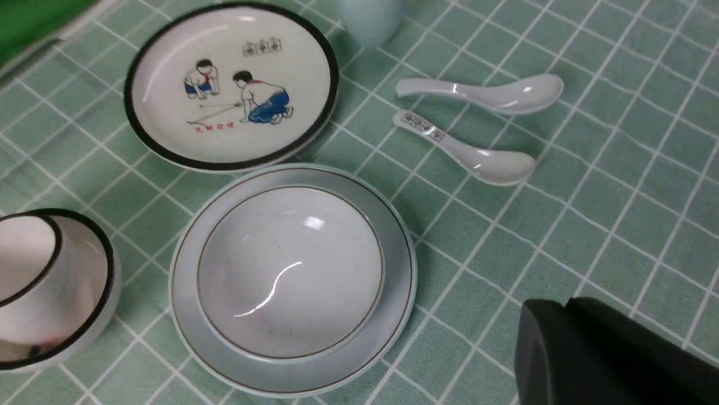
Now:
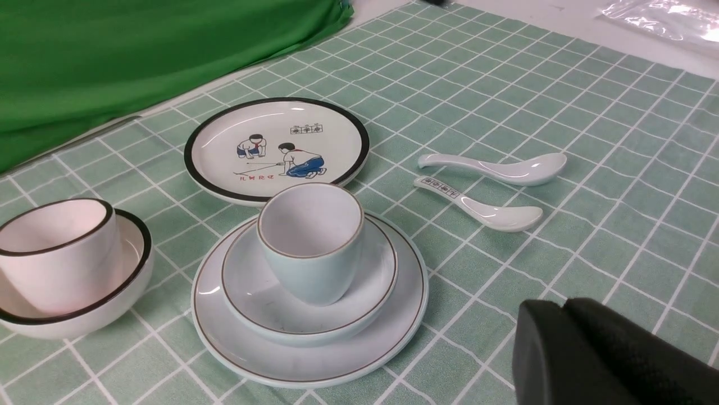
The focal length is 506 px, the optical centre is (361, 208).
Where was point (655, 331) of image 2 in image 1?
[643, 291]
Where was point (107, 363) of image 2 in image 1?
[97, 375]
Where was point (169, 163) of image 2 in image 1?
[110, 111]
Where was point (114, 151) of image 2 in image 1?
[42, 98]
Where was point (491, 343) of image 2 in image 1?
[481, 322]
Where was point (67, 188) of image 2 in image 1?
[3, 157]
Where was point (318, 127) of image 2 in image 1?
[275, 43]
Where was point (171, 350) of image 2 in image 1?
[160, 356]
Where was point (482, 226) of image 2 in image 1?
[469, 175]
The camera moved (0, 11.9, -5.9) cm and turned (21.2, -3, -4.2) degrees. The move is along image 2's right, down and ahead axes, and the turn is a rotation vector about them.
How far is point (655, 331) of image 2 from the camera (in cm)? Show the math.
Match in image 1: (643, 291)
Lens distortion: small
Corrected for the turn = (643, 291) rotated by (-21.2, 3, 4.2) degrees = (712, 541)
Disparity in y = 541 - 331 = 210 px
Pixels from centre = 541 - 208 = 333 px
Depth = (focal length * move down - pixels from centre * move ahead) / disparity = (506 * 11.9 - 333 * (-5.9)) / 210 = (6021.4 - (-1964.7)) / 210 = 7986.1 / 210 = 38.0 cm
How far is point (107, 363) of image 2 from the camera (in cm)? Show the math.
Match in image 1: (97, 375)
Lens distortion: small
Corrected for the turn = (97, 375) rotated by (-21.2, 3, 4.2) degrees = (57, 589)
Disparity in y = 589 - 363 = 226 px
Pixels from centre = 589 - 208 = 381 px
Depth = (focal length * move down - pixels from centre * move ahead) / disparity = (506 * 11.9 - 381 * (-5.9)) / 226 = (6021.4 - (-2247.9)) / 226 = 8269.3 / 226 = 36.6 cm
